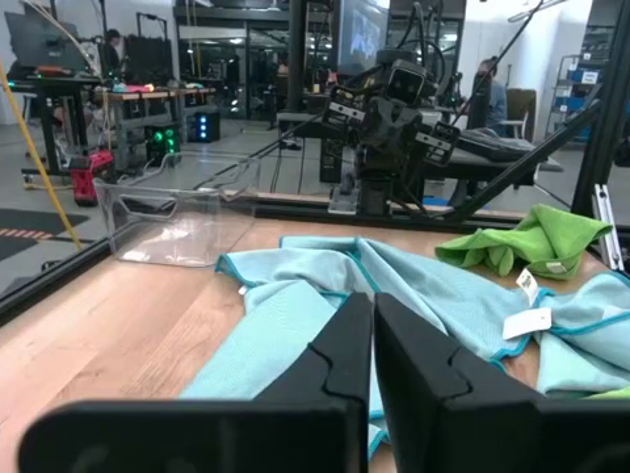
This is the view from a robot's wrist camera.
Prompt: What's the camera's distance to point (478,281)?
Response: Approximately 52.4 cm.

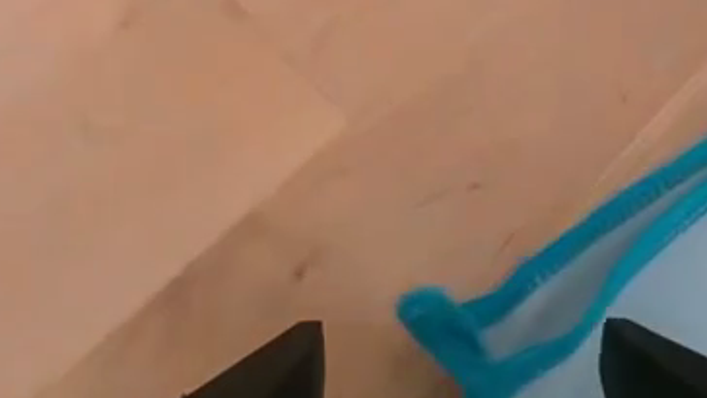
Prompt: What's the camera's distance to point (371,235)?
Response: Approximately 12.8 cm.

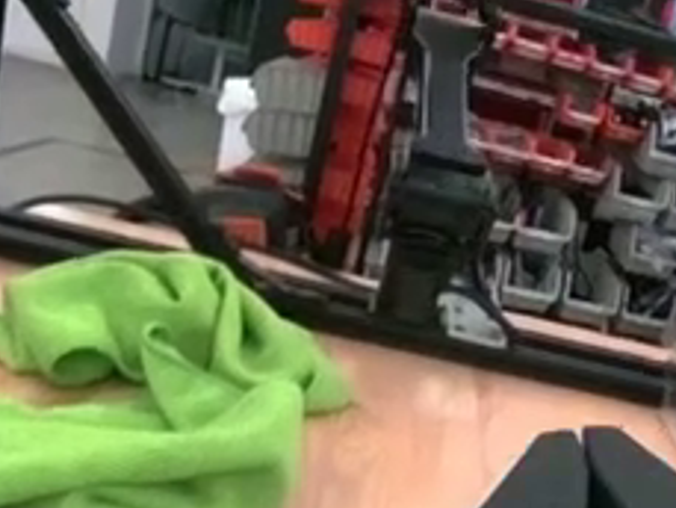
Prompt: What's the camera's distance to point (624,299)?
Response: Approximately 246.7 cm.

